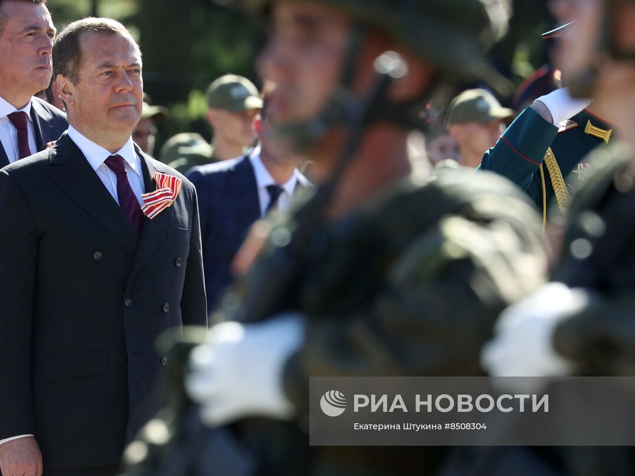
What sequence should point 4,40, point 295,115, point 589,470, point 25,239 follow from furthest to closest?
1. point 4,40
2. point 25,239
3. point 295,115
4. point 589,470

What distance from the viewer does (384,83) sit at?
464cm

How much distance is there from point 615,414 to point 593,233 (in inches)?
18.1

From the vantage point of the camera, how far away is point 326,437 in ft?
15.1

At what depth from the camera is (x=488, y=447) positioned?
426cm

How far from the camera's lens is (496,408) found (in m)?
4.48

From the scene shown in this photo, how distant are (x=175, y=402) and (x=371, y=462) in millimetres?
638

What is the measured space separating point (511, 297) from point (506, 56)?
32917 millimetres

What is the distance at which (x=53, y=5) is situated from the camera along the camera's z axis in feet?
139

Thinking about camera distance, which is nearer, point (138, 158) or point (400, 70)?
point (400, 70)

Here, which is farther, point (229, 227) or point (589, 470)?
point (229, 227)

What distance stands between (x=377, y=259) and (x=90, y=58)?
4873mm

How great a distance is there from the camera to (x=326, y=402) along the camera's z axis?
176 inches

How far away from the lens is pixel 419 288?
408 centimetres

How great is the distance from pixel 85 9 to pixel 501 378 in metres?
39.8

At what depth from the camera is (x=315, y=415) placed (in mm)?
4474

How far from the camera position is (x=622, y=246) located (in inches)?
165

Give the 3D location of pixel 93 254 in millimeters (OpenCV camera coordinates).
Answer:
(-859, 65, 8513)

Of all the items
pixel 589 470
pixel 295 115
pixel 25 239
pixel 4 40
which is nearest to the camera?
pixel 589 470

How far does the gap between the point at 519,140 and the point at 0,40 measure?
284 centimetres

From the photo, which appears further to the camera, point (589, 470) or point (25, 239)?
point (25, 239)

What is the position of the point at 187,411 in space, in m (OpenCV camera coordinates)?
(-0.29, 0.39, 4.97)

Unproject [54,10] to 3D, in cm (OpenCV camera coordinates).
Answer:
(-500, -434, 4219)
